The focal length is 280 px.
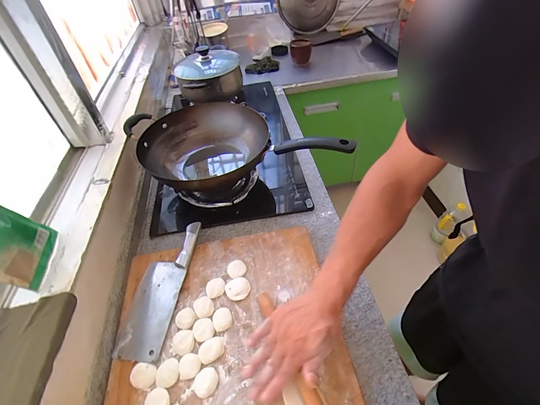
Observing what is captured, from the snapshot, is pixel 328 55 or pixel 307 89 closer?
pixel 307 89

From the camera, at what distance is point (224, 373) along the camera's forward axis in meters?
0.446

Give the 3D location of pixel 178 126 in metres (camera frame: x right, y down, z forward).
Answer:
(-0.260, -0.217, 0.785)

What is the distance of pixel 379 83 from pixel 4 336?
1436 millimetres

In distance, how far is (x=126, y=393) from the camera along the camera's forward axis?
43.8 centimetres

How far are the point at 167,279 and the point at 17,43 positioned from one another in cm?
53.9

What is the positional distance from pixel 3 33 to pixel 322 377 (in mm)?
831

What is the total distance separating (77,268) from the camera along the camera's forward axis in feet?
1.493

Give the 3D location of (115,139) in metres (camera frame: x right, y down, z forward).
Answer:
(-0.404, -0.166, 0.723)

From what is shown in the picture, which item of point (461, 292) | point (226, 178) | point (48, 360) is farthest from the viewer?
point (226, 178)

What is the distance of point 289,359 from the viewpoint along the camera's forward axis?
0.409m

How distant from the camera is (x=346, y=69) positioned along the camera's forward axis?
4.573ft

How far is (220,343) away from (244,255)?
0.177 meters

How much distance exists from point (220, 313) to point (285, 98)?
840 millimetres

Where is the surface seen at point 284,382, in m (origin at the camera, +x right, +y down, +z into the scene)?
(0.020, 0.259, 0.398)

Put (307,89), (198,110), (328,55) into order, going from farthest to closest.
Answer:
1. (328,55)
2. (307,89)
3. (198,110)

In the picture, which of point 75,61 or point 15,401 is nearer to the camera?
point 15,401

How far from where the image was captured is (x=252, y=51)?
1.270 metres

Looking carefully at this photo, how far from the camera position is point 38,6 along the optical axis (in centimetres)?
54.3

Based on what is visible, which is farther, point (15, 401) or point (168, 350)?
point (168, 350)

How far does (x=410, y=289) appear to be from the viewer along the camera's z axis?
150.3 centimetres

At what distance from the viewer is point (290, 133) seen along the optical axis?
91.4 centimetres

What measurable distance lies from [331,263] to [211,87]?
0.695 meters
